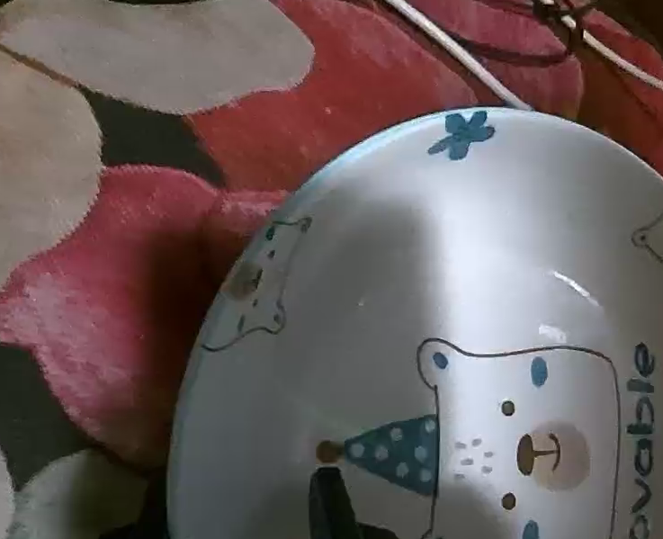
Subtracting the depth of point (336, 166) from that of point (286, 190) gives 9.9 cm.
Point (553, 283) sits 15.8 cm from the camera.
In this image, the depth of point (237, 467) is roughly 10.7 cm.
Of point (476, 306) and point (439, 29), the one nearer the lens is point (476, 306).
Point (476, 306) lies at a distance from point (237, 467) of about 7.8 cm.
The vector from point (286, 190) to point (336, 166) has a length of 10.1 cm.
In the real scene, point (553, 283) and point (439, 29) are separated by 18.1 cm, point to point.
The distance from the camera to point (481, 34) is 30.8 cm.
